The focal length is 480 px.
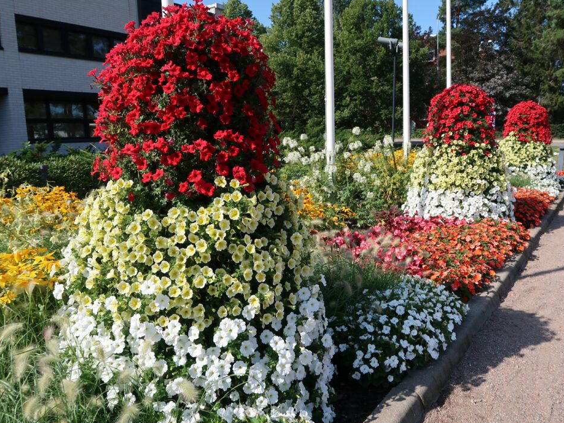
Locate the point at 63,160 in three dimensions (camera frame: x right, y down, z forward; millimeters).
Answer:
(-4594, -1079, 10041)

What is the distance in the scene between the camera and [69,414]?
1.97 meters

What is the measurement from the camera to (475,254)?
5409 millimetres

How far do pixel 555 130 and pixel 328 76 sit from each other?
3808 cm

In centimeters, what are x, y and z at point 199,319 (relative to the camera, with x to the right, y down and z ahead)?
(-41, 53, 235)

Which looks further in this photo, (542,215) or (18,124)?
(18,124)

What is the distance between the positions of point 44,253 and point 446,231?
462 centimetres

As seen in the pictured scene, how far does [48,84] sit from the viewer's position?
51.3ft

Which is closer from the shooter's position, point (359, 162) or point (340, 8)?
point (359, 162)

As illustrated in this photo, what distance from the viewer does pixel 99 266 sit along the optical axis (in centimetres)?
255

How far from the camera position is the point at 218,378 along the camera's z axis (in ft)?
7.44

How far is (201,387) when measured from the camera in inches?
91.7

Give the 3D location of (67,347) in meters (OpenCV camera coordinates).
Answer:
(-1.07, 0.67, 2.37)

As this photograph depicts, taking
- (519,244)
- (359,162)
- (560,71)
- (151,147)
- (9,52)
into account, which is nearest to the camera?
(151,147)

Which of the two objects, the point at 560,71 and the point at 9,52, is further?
the point at 560,71

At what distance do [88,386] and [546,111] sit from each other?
13524mm

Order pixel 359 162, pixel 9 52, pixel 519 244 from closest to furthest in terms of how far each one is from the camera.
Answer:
pixel 519 244 < pixel 359 162 < pixel 9 52

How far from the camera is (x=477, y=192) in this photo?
22.8 feet

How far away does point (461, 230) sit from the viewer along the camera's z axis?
6207 mm

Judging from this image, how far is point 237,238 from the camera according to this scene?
249 centimetres

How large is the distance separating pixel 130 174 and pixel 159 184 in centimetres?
21

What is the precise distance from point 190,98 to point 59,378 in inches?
58.0

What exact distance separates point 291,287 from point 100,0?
58.1 ft
